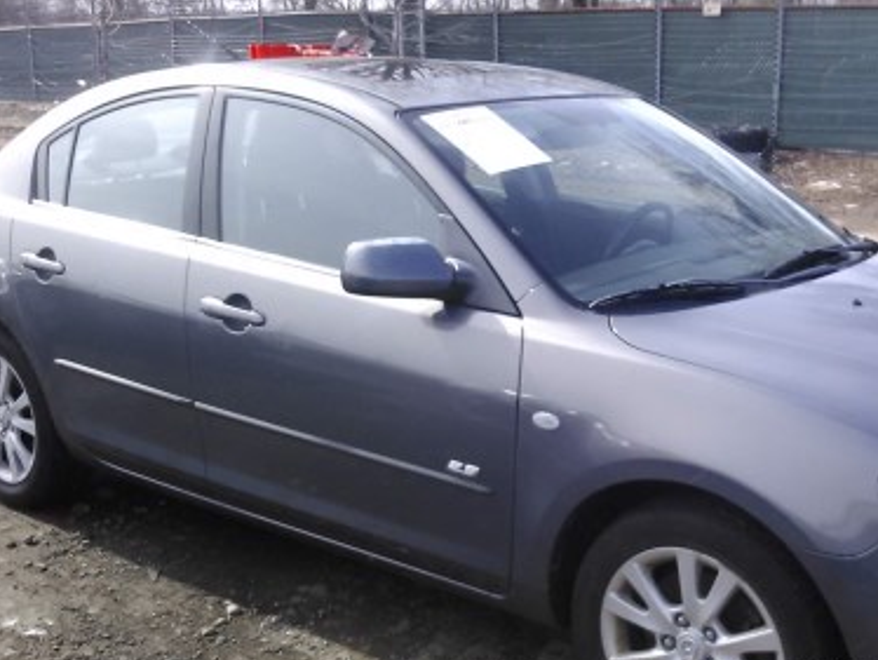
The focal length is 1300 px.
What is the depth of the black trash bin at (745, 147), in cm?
540.6
